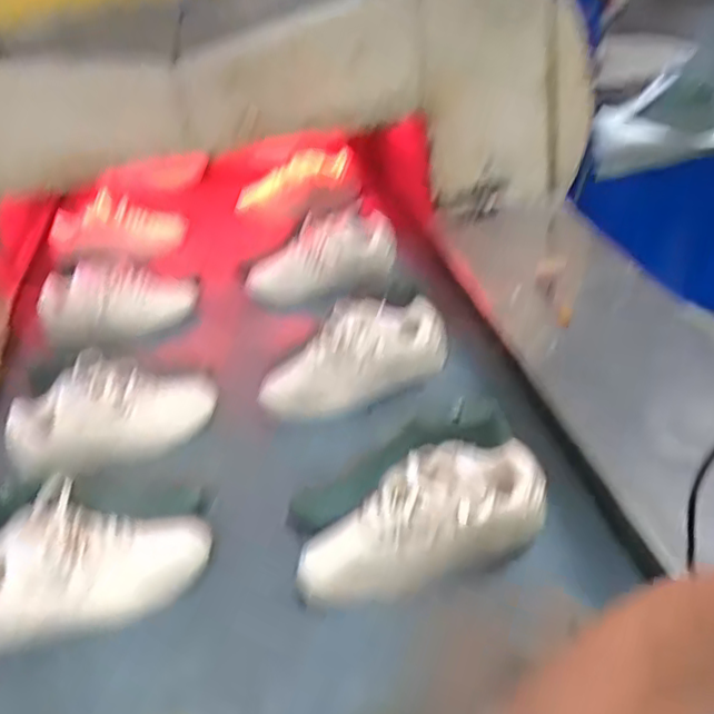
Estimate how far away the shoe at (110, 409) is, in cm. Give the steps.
Edge pixels: (5, 423), (217, 397)
Real span parallel to the image plane ≈ 27.7 cm
Span in pixels = √((217 − 5)² + (423 − 397)²) = 214 px
Focal length ≈ 750 px
Depth = focal length × real span ÷ span in pixels = 750 × 27.7 ÷ 214 = 97.1 cm
